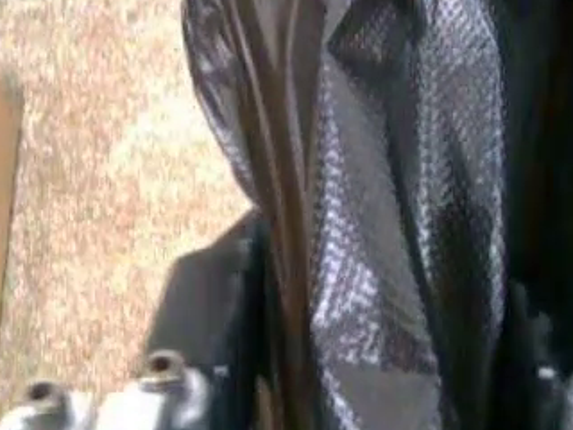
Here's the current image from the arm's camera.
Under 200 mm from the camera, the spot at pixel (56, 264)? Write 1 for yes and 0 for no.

0

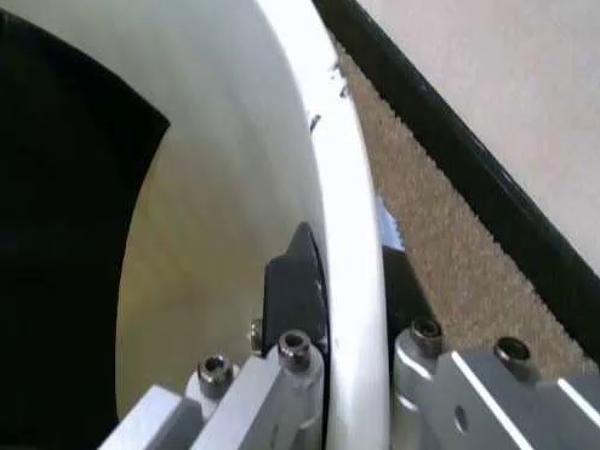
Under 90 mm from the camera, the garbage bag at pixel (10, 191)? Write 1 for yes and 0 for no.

0

